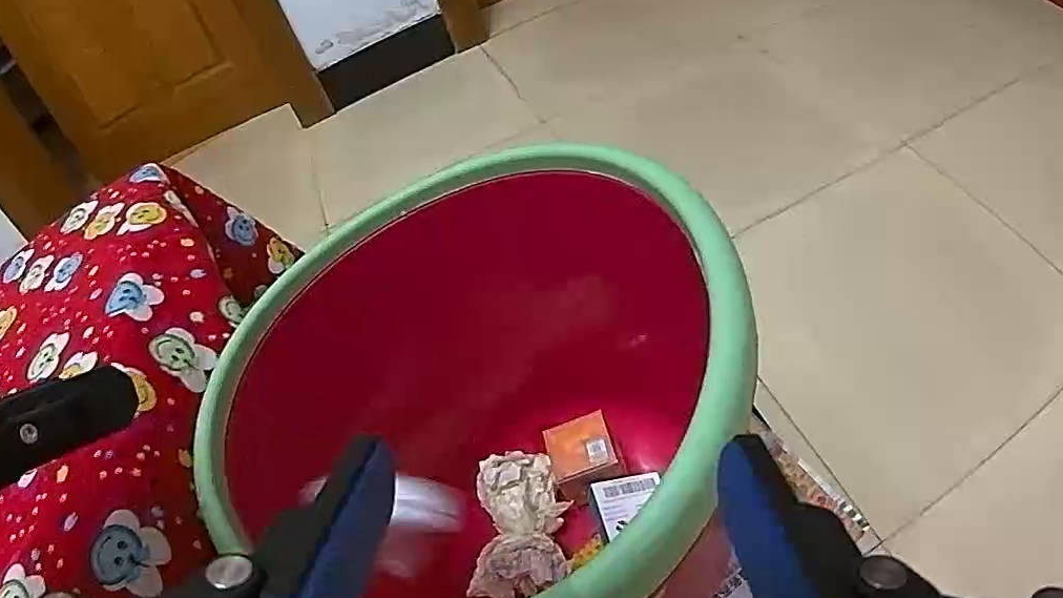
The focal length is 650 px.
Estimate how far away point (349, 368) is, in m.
0.351
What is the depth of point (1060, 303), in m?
0.713
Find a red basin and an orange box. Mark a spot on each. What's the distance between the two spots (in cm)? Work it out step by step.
Red basin: pixel (735, 330), depth ≈ 20.7 cm
Orange box: pixel (580, 442), depth ≈ 42.5 cm
Gap across the image ≈ 10.1 cm
Depth gap = 42.5 - 20.7 = 21.8 cm
Straight-line distance = √(gap across the image² + depth gap²) = √(10.1² + 21.8²) = 24.0 cm
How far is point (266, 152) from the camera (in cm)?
153.6
